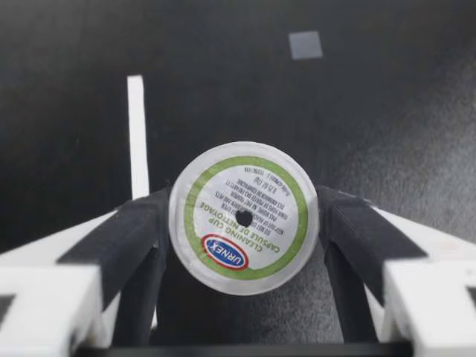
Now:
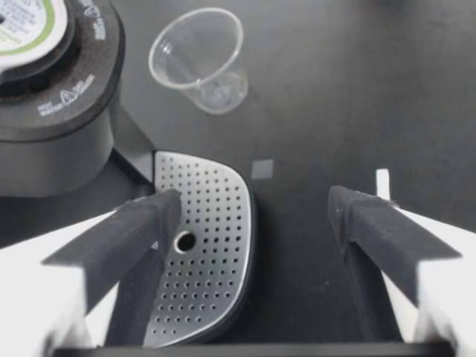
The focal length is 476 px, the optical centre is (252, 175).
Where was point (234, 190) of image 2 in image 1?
out of view
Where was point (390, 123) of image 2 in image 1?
[161, 20]
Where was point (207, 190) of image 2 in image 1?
out of view
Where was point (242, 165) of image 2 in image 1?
out of view
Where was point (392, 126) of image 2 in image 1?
[163, 25]
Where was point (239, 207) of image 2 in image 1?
out of view
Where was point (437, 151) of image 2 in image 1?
[222, 58]
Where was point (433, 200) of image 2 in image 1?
[218, 123]
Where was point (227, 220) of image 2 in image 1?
out of view
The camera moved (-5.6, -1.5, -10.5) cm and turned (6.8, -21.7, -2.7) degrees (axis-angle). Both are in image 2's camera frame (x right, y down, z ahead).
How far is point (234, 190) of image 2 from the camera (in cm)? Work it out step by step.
Same point in image 1: out of view, so can't triangulate
Depth: about 40.0 cm
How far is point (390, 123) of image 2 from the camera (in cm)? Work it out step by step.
Same point in image 1: (161, 20)
Lens distortion: small
Corrected for the turn = (161, 20) rotated by (-6.8, 21.7, 2.7) degrees = (350, 81)
Disparity in y = 81 - 123 = -42 px
Pixels from centre = 81 - 175 = -94 px
Depth = (focal length * move down - pixels from centre * move ahead) / disparity = (476 * (-1.5) - (-94) * (-10.5)) / (-42) = (-714 - 987) / (-42) = -1701 / (-42) = 40.5 cm
